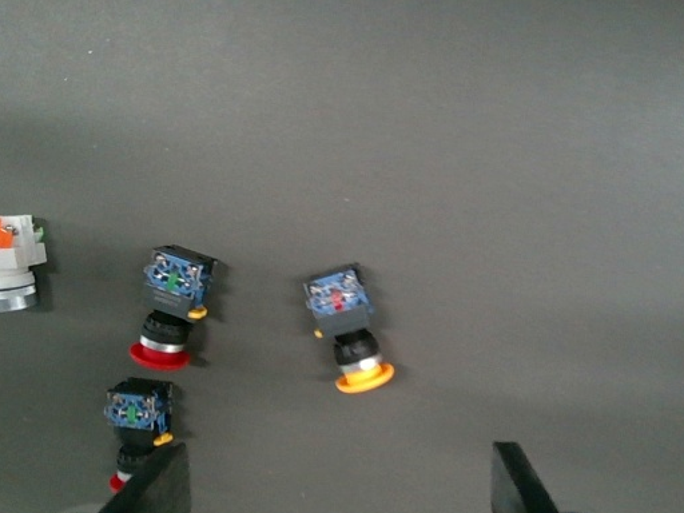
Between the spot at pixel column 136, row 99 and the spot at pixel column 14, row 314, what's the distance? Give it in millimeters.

about 181mm

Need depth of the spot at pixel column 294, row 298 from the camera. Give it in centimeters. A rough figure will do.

about 35cm

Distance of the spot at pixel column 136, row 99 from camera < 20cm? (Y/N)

N

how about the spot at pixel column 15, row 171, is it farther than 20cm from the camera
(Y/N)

Y

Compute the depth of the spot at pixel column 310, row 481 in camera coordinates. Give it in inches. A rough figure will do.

about 15in

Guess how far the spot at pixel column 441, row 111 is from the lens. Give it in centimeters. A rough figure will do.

about 32cm

